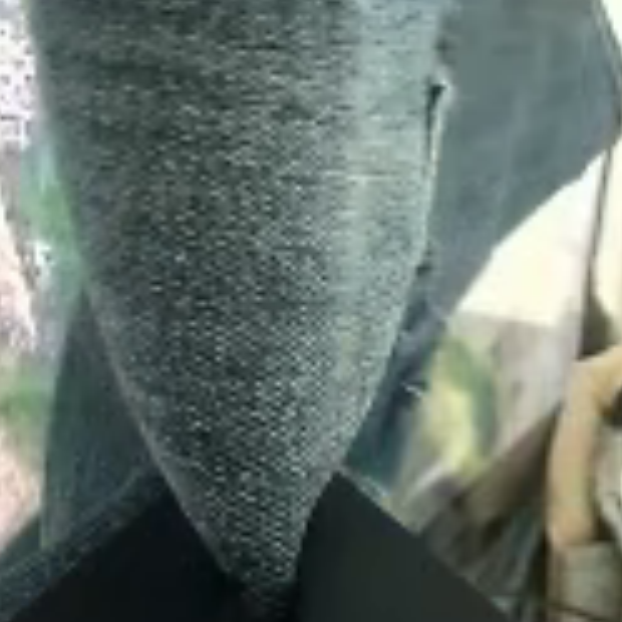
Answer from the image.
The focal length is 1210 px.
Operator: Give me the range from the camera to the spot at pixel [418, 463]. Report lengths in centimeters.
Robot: 69.1 cm.
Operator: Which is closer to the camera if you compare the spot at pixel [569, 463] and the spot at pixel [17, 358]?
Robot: The spot at pixel [17, 358].
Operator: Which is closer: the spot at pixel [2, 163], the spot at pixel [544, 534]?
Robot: The spot at pixel [2, 163].
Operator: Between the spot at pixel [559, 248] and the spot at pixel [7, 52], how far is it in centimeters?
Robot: 59.3 cm.
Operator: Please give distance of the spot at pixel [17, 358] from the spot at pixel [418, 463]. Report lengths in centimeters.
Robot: 40.7 cm.
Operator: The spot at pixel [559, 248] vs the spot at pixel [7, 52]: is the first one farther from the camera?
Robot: Yes.
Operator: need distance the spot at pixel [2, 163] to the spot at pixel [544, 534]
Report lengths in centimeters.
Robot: 63.5 cm.
